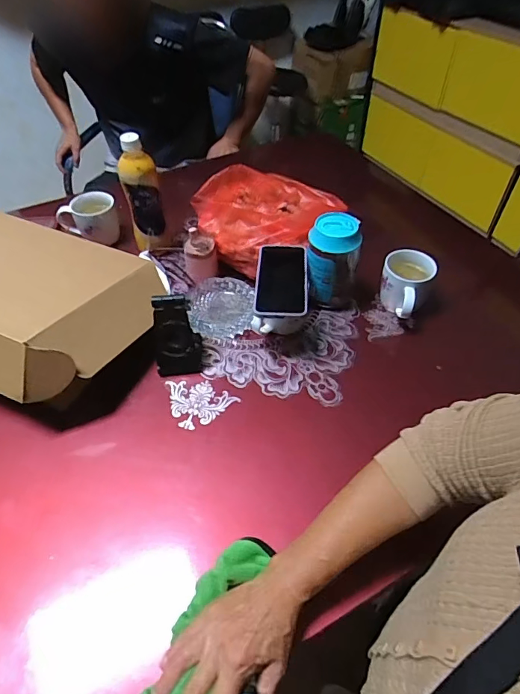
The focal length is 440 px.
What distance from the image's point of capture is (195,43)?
1.056m

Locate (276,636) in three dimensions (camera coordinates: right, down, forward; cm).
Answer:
(1.5, 26.7, 40.4)

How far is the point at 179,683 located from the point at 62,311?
43.8 centimetres

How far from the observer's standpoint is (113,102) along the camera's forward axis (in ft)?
4.159

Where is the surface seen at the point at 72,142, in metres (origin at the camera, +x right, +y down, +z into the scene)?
(-0.580, -0.634, 1.361)

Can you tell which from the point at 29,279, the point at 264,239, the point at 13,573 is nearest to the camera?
the point at 13,573

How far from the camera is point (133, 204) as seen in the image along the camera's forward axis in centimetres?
77.1

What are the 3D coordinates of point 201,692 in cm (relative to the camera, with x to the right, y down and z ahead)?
(-5.1, 30.0, 38.2)

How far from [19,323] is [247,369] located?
0.316 metres

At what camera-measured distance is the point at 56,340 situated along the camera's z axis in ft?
1.806

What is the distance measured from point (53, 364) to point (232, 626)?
35.9 centimetres

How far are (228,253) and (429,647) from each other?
62.5cm

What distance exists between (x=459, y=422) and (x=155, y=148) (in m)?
1.334

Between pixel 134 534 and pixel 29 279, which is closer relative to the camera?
pixel 134 534

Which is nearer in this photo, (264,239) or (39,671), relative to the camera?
(39,671)

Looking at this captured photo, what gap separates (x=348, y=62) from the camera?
7.624ft

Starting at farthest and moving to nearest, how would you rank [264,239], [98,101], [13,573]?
[98,101]
[264,239]
[13,573]

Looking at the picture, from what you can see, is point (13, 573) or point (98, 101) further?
point (98, 101)

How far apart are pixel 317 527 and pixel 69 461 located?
33.1cm

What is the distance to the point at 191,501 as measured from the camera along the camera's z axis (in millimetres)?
544

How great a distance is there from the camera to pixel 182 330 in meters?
0.629

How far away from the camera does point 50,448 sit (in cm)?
58.6

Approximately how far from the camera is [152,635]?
46.2 cm
